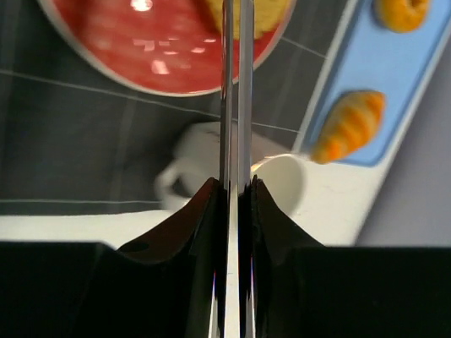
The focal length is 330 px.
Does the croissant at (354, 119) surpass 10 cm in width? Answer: Nope
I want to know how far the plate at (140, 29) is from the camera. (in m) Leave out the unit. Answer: 0.25
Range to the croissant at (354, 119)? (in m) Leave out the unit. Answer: 0.43
